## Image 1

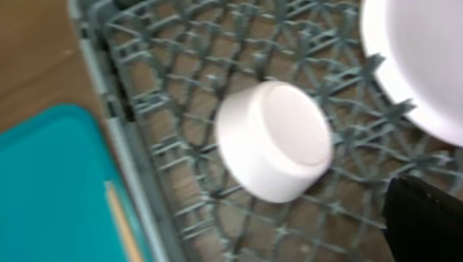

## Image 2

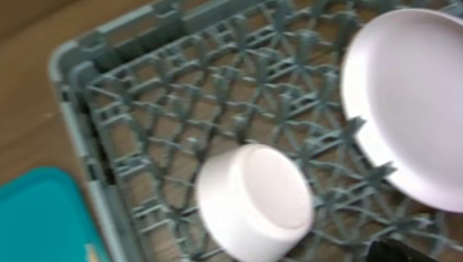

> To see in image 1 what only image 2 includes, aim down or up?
up
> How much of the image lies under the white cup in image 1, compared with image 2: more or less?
more
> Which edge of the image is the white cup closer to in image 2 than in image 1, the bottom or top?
bottom
